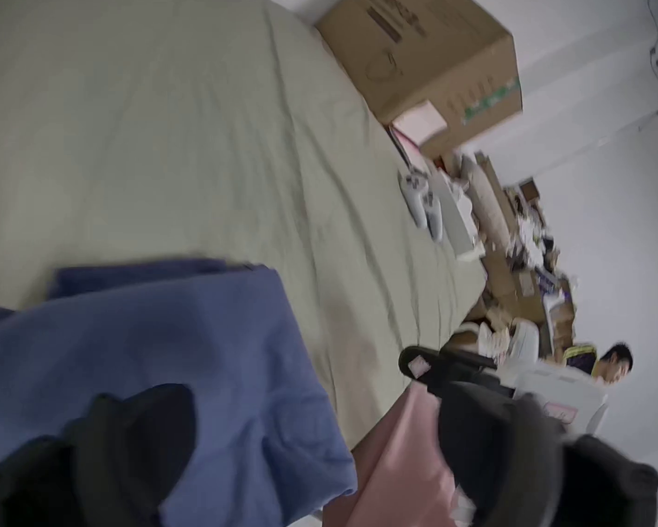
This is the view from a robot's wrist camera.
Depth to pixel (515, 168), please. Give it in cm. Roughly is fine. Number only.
210
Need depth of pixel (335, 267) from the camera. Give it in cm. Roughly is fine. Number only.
31
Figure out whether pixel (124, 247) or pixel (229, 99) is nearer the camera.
pixel (124, 247)
